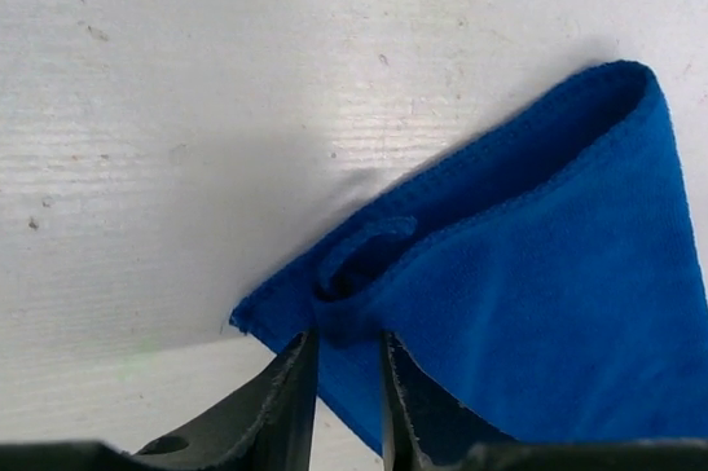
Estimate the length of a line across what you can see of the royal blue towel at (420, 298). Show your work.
Real size ≈ 15.3 cm
Edges: (251, 332), (693, 244)
Size in pixels = sqrt((693 - 251)^2 + (332 - 244)^2) = 451 px
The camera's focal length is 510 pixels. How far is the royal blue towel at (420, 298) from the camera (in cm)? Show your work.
Distance = focal length * real size / size in pixels = 510 * 15.3 / 451 = 17.3 cm
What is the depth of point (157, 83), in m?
0.11
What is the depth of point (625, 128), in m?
0.14
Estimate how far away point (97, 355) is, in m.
0.14
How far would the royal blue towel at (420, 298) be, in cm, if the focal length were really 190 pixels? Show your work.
Distance = focal length * real size / size in pixels = 190 * 15.3 / 451 = 6.4 cm
